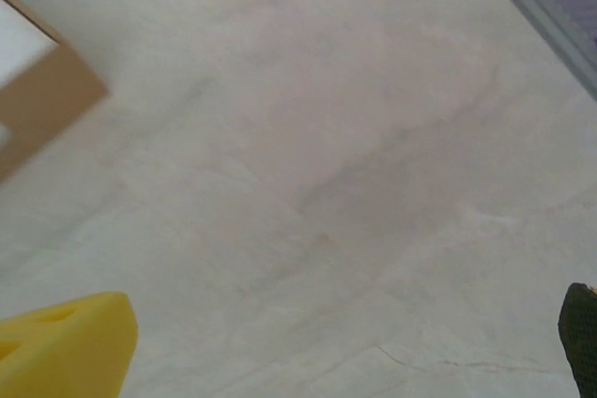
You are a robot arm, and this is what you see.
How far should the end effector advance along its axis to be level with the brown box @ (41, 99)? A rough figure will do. 19 centimeters.
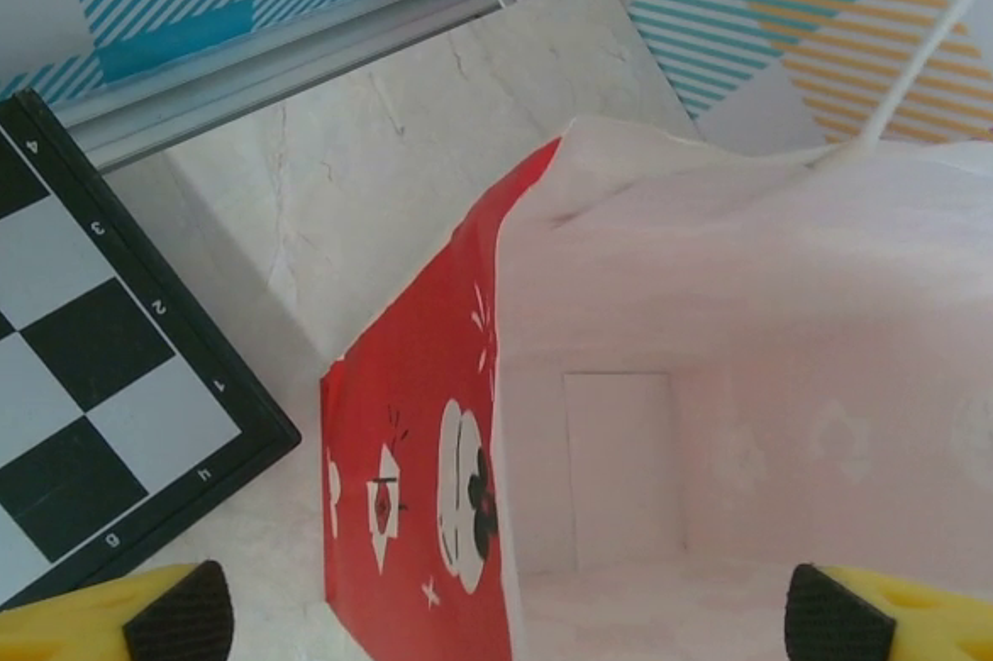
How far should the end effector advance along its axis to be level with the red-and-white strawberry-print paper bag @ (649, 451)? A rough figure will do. 26 centimeters.
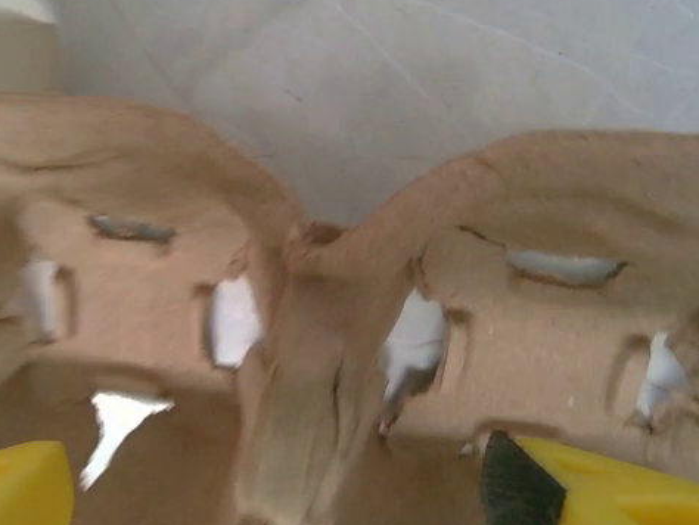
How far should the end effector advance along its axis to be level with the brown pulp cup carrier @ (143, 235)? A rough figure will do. 6 centimeters.
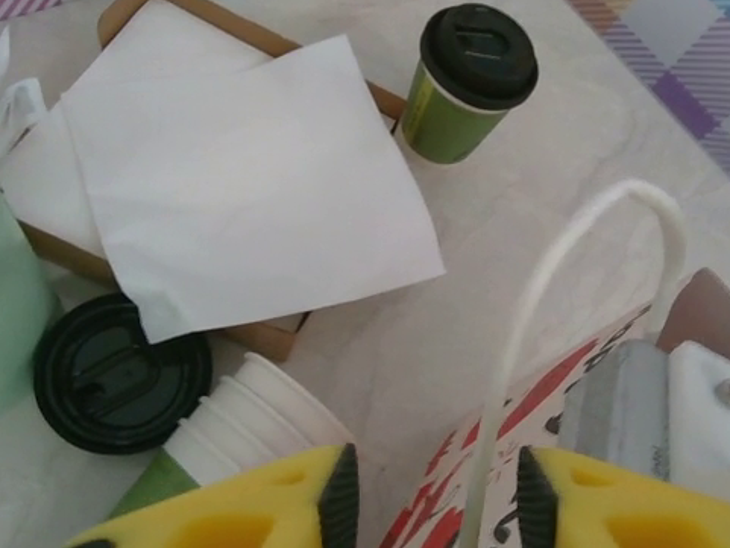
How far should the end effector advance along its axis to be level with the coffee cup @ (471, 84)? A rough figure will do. 34 centimeters.
